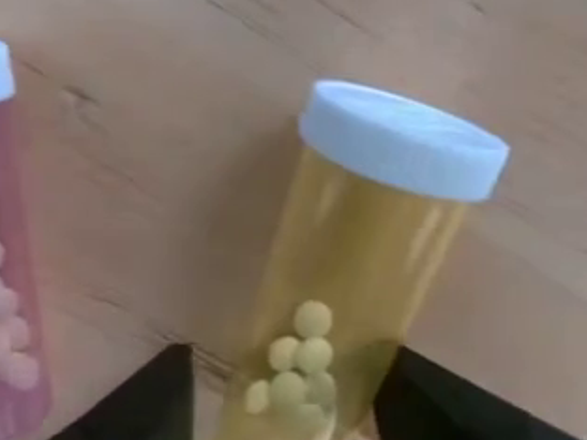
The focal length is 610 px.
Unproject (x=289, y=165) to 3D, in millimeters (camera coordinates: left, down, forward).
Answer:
(1, -9, 99)

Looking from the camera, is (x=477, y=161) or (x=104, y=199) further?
(x=104, y=199)

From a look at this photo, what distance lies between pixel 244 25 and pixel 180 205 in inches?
1.18

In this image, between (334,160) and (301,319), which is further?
(301,319)

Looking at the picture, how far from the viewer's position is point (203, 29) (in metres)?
0.092

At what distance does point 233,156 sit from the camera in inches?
3.86

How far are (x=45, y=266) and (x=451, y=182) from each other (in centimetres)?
7.1

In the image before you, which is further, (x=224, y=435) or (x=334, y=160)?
(x=224, y=435)

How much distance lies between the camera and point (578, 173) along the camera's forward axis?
0.100 metres

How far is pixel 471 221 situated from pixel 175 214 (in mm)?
49

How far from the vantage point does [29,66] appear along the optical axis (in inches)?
3.65

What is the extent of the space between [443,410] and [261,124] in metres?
0.050

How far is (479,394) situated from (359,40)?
2.10 inches

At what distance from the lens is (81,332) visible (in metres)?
0.109

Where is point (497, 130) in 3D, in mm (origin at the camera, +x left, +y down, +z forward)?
(-31, -14, 97)

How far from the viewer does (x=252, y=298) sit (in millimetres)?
107

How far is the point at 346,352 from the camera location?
0.334ft

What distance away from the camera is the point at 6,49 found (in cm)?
8.5

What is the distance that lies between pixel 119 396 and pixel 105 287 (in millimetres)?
31

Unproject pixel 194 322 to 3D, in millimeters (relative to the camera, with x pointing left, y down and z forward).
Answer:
(18, 19, 108)

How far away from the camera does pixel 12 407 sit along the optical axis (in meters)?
0.108
